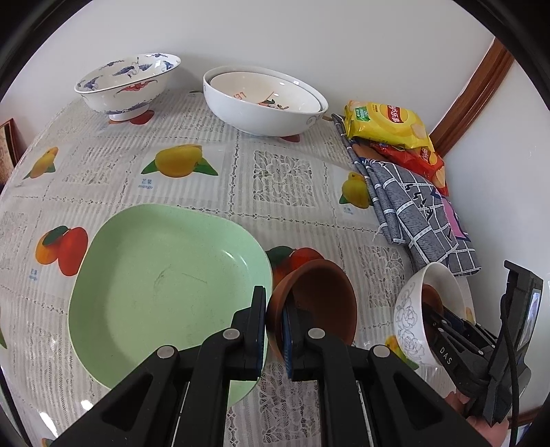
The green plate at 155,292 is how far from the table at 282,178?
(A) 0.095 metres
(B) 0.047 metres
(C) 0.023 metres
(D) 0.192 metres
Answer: D
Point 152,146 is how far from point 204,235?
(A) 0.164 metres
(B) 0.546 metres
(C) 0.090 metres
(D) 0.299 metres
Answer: A
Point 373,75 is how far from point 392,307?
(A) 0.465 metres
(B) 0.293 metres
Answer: A
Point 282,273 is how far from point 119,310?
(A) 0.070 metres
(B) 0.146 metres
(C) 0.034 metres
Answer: B
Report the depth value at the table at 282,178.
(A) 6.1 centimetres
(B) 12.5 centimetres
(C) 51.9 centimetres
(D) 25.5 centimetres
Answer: D
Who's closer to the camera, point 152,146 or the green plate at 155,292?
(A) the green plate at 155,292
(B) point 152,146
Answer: A
